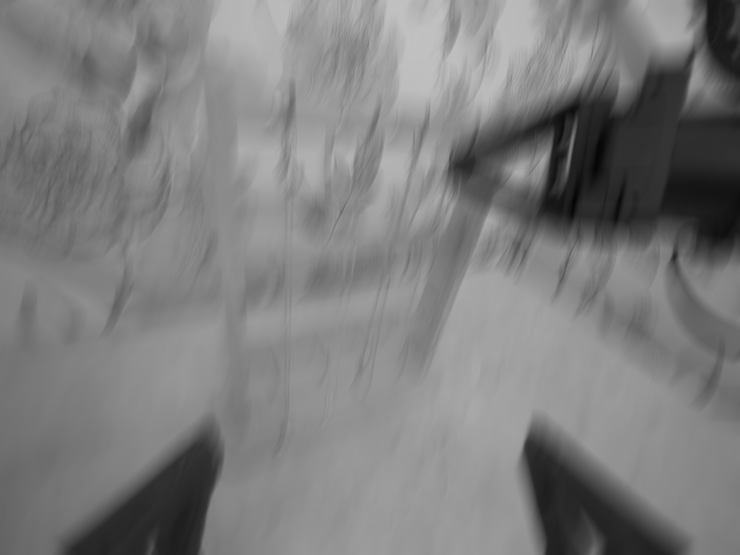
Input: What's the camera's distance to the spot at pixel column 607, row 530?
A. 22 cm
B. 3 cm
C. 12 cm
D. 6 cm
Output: D
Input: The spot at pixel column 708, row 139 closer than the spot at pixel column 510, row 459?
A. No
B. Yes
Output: B
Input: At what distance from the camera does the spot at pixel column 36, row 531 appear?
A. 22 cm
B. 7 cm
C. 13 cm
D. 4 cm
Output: A
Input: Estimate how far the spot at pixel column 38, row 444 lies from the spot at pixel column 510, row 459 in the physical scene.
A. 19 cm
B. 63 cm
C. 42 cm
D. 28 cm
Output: C
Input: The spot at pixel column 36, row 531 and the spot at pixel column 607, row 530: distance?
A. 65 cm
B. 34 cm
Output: B
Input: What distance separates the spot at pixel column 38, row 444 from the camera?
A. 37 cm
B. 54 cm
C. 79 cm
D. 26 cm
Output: D
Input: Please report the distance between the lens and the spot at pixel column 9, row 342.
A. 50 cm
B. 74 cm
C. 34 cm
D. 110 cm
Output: C
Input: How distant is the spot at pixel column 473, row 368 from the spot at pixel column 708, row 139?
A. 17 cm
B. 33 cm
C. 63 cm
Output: B
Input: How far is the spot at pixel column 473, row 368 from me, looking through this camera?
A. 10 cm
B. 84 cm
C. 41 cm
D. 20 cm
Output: C
